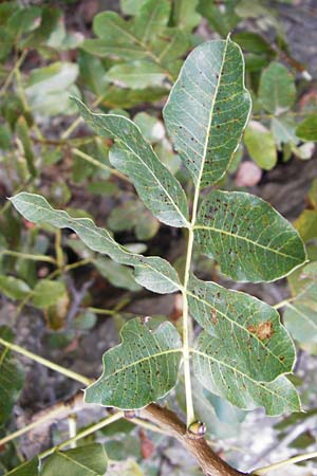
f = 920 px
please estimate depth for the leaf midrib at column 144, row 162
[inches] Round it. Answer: 12 in
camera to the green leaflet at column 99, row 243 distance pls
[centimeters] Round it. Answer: 30 cm
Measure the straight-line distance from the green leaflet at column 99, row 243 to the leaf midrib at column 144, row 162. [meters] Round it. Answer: 0.03 m
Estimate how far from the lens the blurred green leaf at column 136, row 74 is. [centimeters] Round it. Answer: 48 cm
